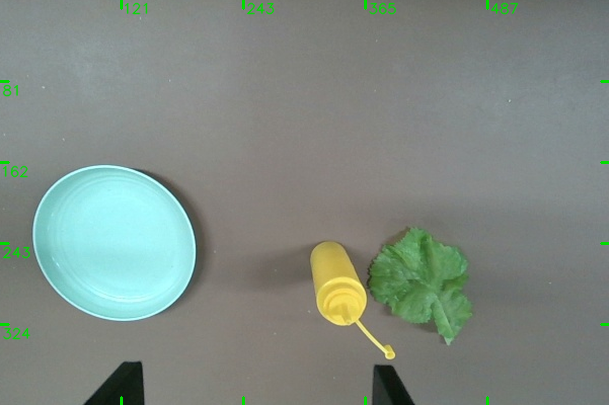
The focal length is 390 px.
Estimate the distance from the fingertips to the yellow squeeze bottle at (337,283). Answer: 21.3 cm
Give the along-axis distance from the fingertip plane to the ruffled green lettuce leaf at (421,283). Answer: 33.3 cm
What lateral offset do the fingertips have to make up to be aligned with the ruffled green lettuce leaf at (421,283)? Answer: 18.5 cm right
